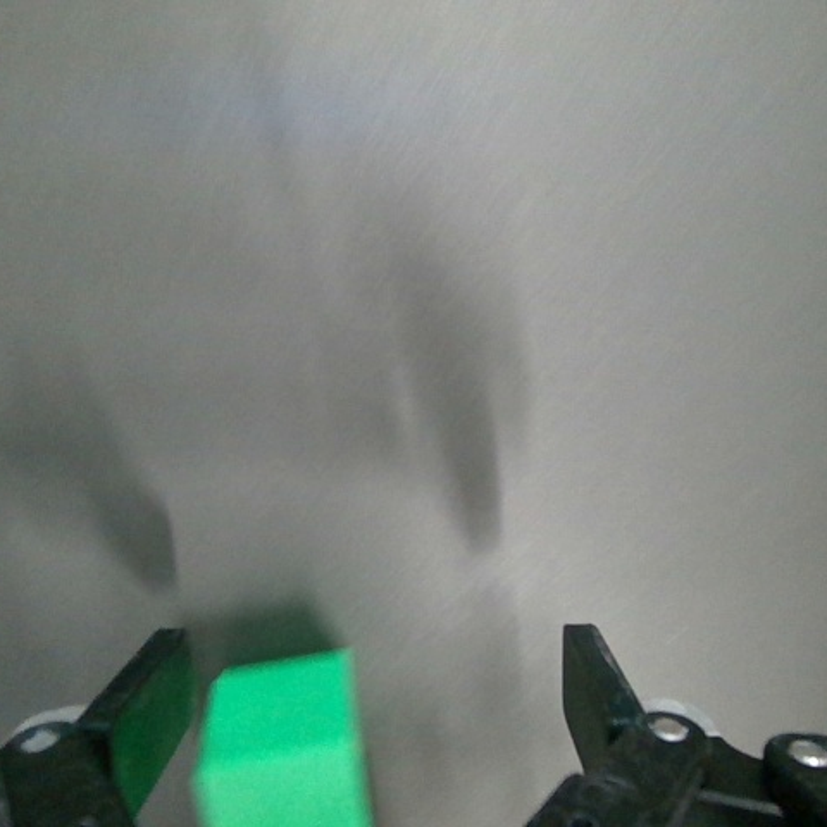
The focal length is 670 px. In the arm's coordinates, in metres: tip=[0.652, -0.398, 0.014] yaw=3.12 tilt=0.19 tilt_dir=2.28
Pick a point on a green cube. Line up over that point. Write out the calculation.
Green cube: at (285, 741)
Spot straight below the gripper: (375, 628)
Gap right in the picture ≈ -0.022 m
Gap up in the picture ≈ -0.003 m
Picture right, in the arm's axes = (cos(yaw), sin(yaw)) = (cos(3.12), sin(3.12)) = (-1.000, 0.022)
Picture up, in the arm's axes = (-sin(yaw), cos(yaw)) = (-0.022, -1.000)
Move = gap right × picture right + gap up × picture up = -0.022 × (-1.000, 0.022) + (-0.003) × (-0.022, -1.000) = (0.022, 0.003) m
Target = tip + move = (0.652, -0.398) + (0.022, 0.003) = (0.674, -0.395) m
Distance to move = √(0.022² + 0.003²) = 0.022 m
Lined up before the move (within 0.02 m)? 0.022 ≥ 0.02, so no
